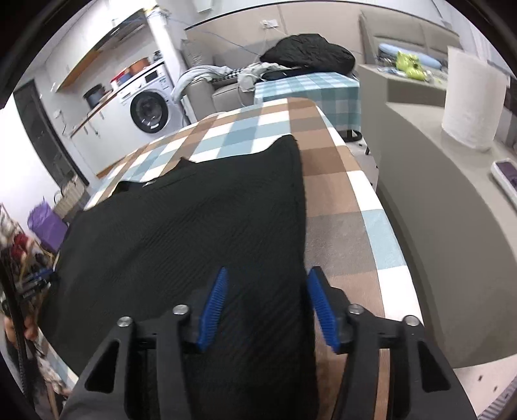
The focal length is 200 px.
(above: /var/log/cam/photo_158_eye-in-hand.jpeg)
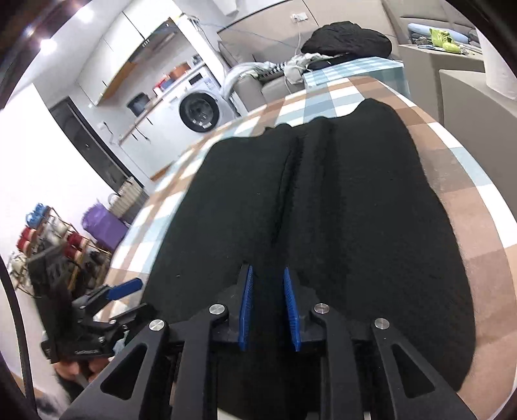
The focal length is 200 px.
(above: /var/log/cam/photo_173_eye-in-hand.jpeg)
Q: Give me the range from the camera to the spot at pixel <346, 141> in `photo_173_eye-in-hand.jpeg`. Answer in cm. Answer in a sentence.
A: The estimated depth of the spot at pixel <346, 141> in `photo_173_eye-in-hand.jpeg` from the camera is 21.4 cm.
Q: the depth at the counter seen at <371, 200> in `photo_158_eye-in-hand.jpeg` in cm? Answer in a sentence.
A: Relative to the camera, the counter seen at <371, 200> in `photo_158_eye-in-hand.jpeg` sits at a depth of 20.8 cm.
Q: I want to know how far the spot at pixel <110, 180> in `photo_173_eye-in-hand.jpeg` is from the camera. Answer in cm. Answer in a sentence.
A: The estimated depth of the spot at pixel <110, 180> in `photo_173_eye-in-hand.jpeg` from the camera is 258.1 cm.
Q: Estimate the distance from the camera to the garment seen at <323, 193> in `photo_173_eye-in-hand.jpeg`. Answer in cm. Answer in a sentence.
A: Along the camera's viewing axis, the garment seen at <323, 193> in `photo_173_eye-in-hand.jpeg` is 17.5 cm out.
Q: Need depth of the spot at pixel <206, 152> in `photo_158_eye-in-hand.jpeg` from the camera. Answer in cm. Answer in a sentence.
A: The camera is separated from the spot at pixel <206, 152> in `photo_158_eye-in-hand.jpeg` by 39.7 cm.
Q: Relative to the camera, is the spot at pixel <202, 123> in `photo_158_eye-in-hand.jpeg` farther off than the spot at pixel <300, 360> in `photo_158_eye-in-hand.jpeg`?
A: Yes
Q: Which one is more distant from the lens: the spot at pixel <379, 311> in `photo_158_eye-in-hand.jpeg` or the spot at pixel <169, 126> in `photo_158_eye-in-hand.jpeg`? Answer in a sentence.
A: When the spot at pixel <379, 311> in `photo_158_eye-in-hand.jpeg` and the spot at pixel <169, 126> in `photo_158_eye-in-hand.jpeg` are compared by camera distance, the farther is the spot at pixel <169, 126> in `photo_158_eye-in-hand.jpeg`.
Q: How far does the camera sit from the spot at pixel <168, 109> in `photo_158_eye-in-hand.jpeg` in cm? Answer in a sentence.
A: Relative to the camera, the spot at pixel <168, 109> in `photo_158_eye-in-hand.jpeg` sits at a depth of 176.5 cm.
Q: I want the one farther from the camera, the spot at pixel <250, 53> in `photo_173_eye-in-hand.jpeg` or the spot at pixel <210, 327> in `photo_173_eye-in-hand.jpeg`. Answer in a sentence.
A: Of the spot at pixel <250, 53> in `photo_173_eye-in-hand.jpeg` and the spot at pixel <210, 327> in `photo_173_eye-in-hand.jpeg`, the more distant from the viewpoint is the spot at pixel <250, 53> in `photo_173_eye-in-hand.jpeg`.
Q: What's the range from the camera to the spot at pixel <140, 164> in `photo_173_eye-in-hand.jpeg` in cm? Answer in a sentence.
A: The distance from the camera to the spot at pixel <140, 164> in `photo_173_eye-in-hand.jpeg` is 282.6 cm.
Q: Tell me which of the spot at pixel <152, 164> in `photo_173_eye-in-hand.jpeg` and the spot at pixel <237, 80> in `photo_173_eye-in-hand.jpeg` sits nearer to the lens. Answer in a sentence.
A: Of the two, the spot at pixel <152, 164> in `photo_173_eye-in-hand.jpeg` and the spot at pixel <237, 80> in `photo_173_eye-in-hand.jpeg`, the one nearest the camera is the spot at pixel <237, 80> in `photo_173_eye-in-hand.jpeg`.
